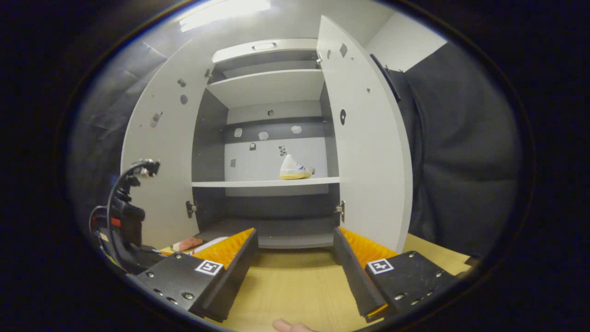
Pick the farther one: the yellow sole located at [294, 177] or point [311, 170]. Format: JSON

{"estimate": "point [311, 170]"}

What is the distance between the camera and point [229, 153] (centimeters)? Format: JSON

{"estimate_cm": 67.9}

How far off is point [353, 252] from the yellow sole located at [294, 177] (centimeters)? Format: JSON

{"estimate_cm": 31.7}

Point [280, 217] is it farther from camera than point [262, 73]? Format: JSON

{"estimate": true}

How far is point [353, 252] from where the picture was taken (centimeters)? Format: JSON

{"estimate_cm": 9.1}

